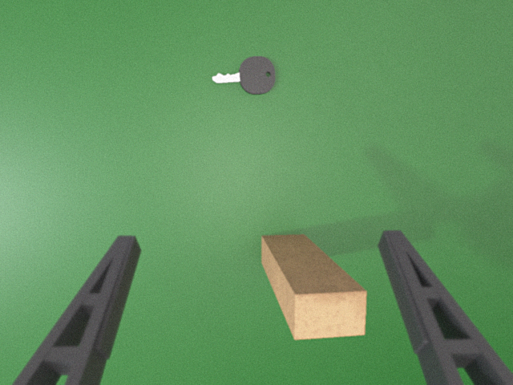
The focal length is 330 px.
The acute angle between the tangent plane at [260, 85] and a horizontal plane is 0 deg.
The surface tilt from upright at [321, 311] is 90 deg.
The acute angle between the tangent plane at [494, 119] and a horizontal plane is 0 deg.
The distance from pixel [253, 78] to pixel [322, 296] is 16.9 cm.
